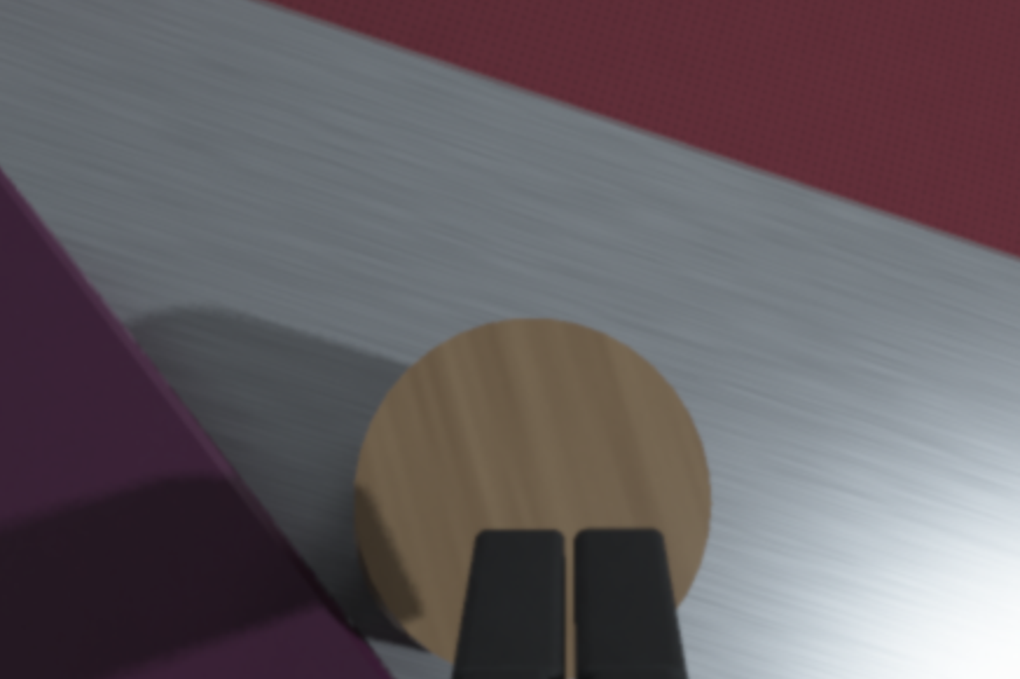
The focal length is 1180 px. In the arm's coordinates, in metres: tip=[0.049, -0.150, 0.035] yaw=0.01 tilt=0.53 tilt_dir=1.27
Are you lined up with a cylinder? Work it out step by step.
Cylinder: at (520, 464)
Going straight down, the gripper lands at: (530, 600)
Error right in the picture: about -0.001 m
Error up in the picture: about 0.015 m
Picture right, in the arm's axes = (cos(yaw), sin(yaw)) = (cos(0.01), sin(0.01)) = (1.000, 0.010)
Picture up, in the arm's axes = (-sin(yaw), cos(yaw)) = (-0.010, 1.000)
Move = error right * picture right + error up * picture up = -0.001 * (1.000, 0.010) + 0.015 * (-0.010, 1.000) = (-0.001, 0.015) m
Goal = tip + move = (0.049, -0.150) + (-0.001, 0.015) = (0.048, -0.135) m
Length of the move = sqrt((-0.001)^2 + 0.015^2) = 0.015 m
Lined up (within 0.02 m)? 0.015 < 0.02, so yes
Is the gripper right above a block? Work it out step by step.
Block: at (78, 535)
Going straight down, the gripper lands at: (530, 600)
Error right in the picture: about -0.051 m
Error up in the picture: about 0.008 m
Picture right, in the arm's axes = (cos(yaw), sin(yaw)) = (cos(0.01), sin(0.01)) = (1.000, 0.010)
Picture up, in the arm's axes = (-sin(yaw), cos(yaw)) = (-0.010, 1.000)
Move = error right * picture right + error up * picture up = -0.051 * (1.000, 0.010) + 0.008 * (-0.010, 1.000) = (-0.051, 0.007) m
Goal = tip + move = (0.049, -0.150) + (-0.051, 0.007) = (-0.002, -0.143) m
Length of the move = sqrt((-0.051)^2 + 0.007^2) = 0.051 m
Lined up (within 0.02 m)? 0.051 >= 0.02, so no
